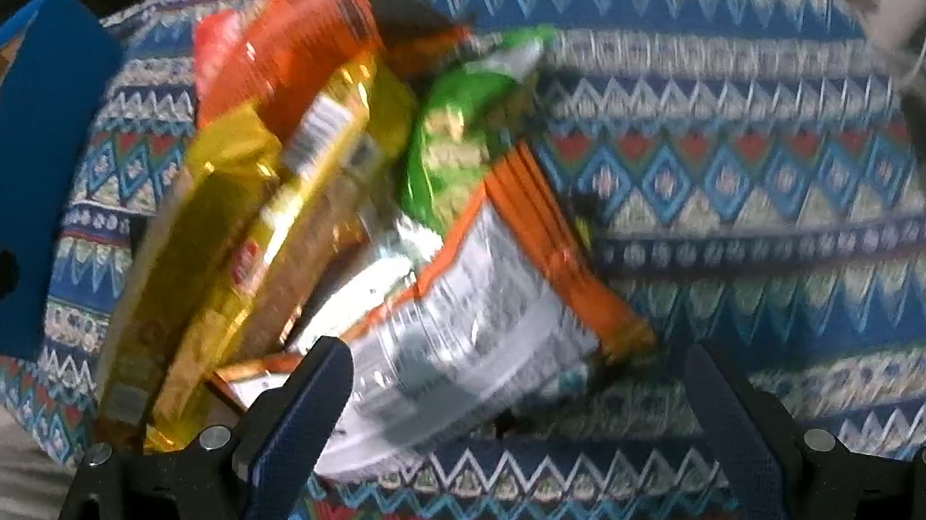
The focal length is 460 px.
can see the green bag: Yes
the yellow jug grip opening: Not found
